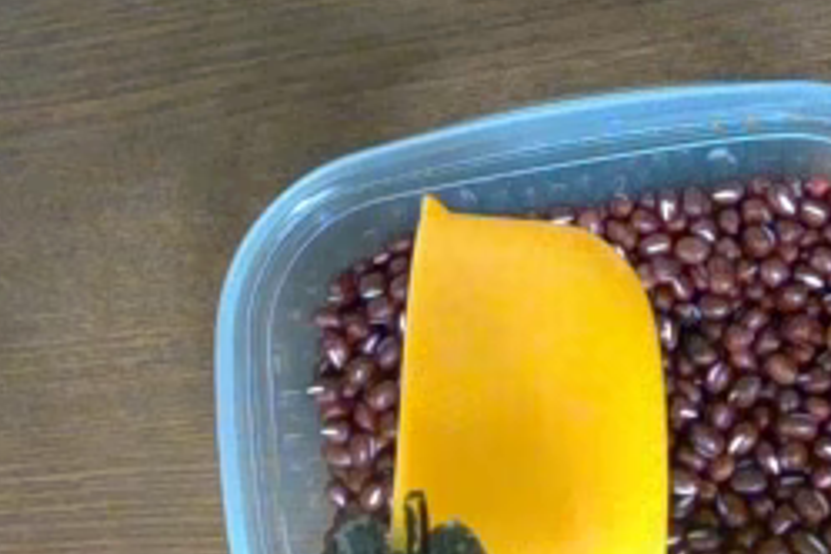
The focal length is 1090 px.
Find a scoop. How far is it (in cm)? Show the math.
Location: (535, 392)
Endpoints: (397, 447), (666, 466)
Size in pixels = √((666 - 397)² + (466 - 447)²) = 270 px
True size ≈ 3.1 cm
Distance from the camera = focal length × true size / size in pixels = 1090 × 3.1 / 270 = 12.5 cm
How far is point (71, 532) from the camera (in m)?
0.307
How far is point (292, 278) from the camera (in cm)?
24.2
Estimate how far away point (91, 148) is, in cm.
33.5
